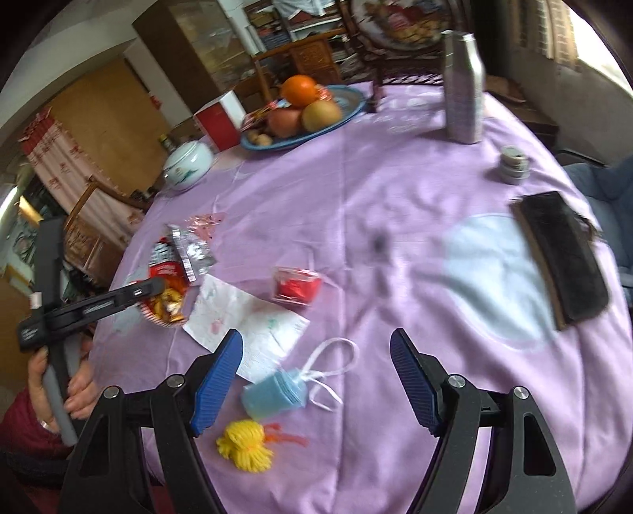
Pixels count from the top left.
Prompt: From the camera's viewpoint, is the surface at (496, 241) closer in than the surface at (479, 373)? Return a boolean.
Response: False

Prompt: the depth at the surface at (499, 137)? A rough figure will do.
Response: 284 millimetres.

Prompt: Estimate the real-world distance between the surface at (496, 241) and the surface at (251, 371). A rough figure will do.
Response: 293 millimetres.

